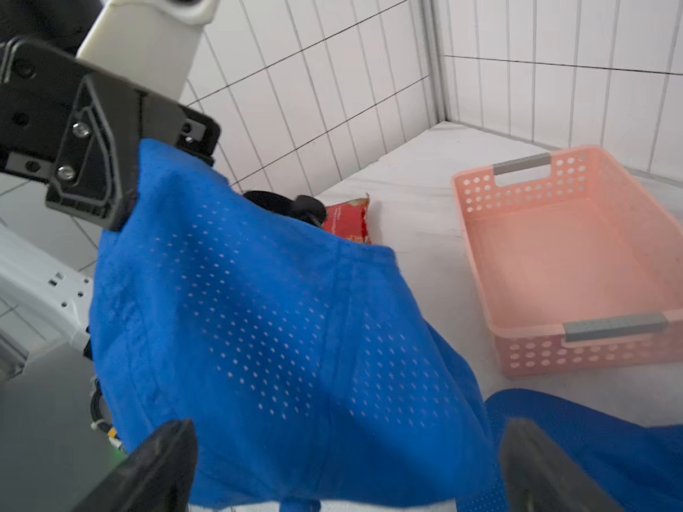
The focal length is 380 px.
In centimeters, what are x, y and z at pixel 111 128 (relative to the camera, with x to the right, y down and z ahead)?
(-9.6, -5.0, 15.5)

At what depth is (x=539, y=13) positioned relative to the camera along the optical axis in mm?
620

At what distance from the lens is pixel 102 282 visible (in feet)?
0.469

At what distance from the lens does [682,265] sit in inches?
15.15

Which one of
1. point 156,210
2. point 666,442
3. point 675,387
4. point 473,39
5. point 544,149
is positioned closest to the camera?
point 156,210

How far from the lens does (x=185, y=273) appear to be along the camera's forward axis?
0.136 metres

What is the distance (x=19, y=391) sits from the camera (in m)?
0.652

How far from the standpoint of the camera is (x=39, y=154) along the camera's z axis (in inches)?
7.04

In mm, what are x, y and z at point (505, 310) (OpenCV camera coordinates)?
(205, 62, 475)

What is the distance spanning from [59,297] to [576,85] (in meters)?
0.814

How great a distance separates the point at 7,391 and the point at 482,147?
964mm

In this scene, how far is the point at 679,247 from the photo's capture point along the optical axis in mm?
385

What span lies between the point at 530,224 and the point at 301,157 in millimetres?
478

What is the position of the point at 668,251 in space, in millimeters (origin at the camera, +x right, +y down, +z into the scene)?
(354, -5, 405)

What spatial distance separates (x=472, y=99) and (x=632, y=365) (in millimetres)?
640

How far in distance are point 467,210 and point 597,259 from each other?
0.187m

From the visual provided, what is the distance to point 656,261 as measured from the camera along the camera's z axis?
429 mm

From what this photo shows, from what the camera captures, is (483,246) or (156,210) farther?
(483,246)

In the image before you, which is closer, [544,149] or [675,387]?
[675,387]

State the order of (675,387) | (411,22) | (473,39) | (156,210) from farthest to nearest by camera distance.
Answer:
1. (411,22)
2. (473,39)
3. (675,387)
4. (156,210)

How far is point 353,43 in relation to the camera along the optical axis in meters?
0.766

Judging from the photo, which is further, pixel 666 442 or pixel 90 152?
pixel 666 442

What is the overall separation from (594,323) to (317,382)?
1.022 ft
